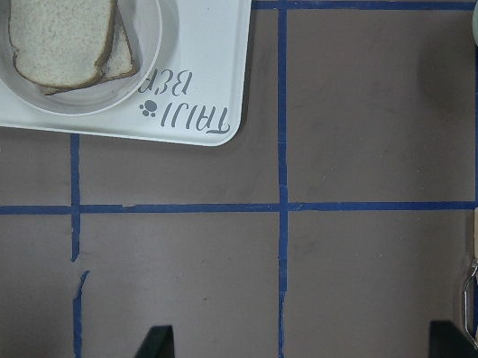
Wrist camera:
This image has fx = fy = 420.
Sideways, where's the bread at (62, 4) compared to the fingertips? Measure in millimeters. Roughly is fine. Reply in plain English. 227 millimeters to the left.
In end-effector terms, how much left/right and up/down until the tool tip points at the plate at (138, 3)? Measure in millimeters. Roughly is fine. Reply in plain English. The offset is 163 millimeters to the left and 226 millimeters up.
After a 200 millimeters push forward along its pointing axis, is the end effector still shy of the plate at (138, 3)? (yes/no) yes
In the wrist camera's image, what's the vertical gap between the bread at (62, 4) and the gripper's pointing direction? Measure in millimeters. Roughly is fine. Reply in plain English. Estimate: 210 millimeters up.
